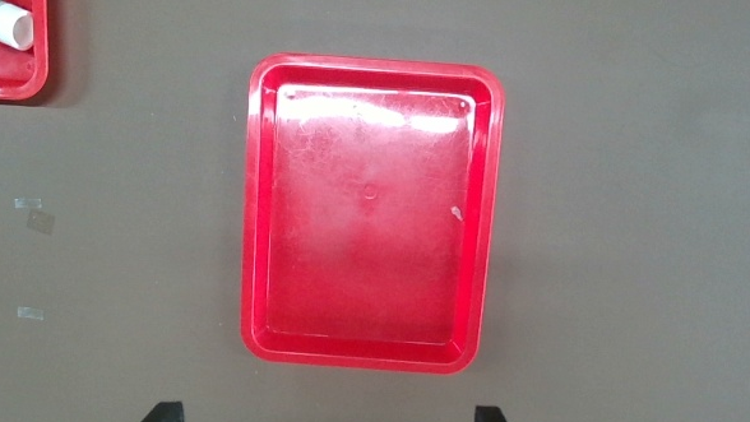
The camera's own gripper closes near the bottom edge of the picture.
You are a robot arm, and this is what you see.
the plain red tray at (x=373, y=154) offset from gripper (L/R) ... 2 cm right
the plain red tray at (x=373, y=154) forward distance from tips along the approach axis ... 40 cm
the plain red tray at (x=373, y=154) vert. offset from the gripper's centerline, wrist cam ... 10 cm up
